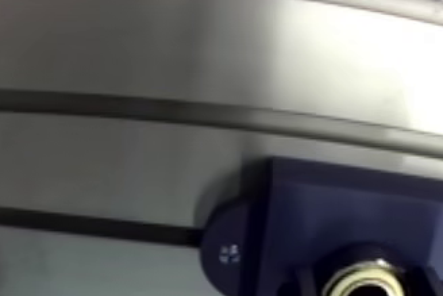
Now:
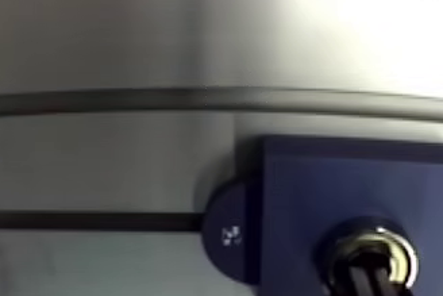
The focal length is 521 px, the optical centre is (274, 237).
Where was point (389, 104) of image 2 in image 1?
[399, 138]
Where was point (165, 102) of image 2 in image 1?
[176, 114]
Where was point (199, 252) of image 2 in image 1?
[195, 266]
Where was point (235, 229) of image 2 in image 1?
[234, 247]
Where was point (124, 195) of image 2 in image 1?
[126, 203]
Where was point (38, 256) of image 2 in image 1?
[32, 255]
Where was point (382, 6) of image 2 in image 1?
[404, 40]
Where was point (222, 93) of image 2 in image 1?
[234, 111]
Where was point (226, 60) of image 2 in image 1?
[242, 79]
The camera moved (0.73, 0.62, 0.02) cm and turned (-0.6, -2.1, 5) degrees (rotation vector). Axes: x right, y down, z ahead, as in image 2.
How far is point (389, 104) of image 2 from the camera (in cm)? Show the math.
Match in image 1: (399, 138)
Lens distortion: too large to triangulate
Depth by eye ≈ 18.8 cm
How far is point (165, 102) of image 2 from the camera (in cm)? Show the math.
Match in image 1: (176, 114)
Lens distortion: too large to triangulate
Depth by eye ≈ 18.6 cm
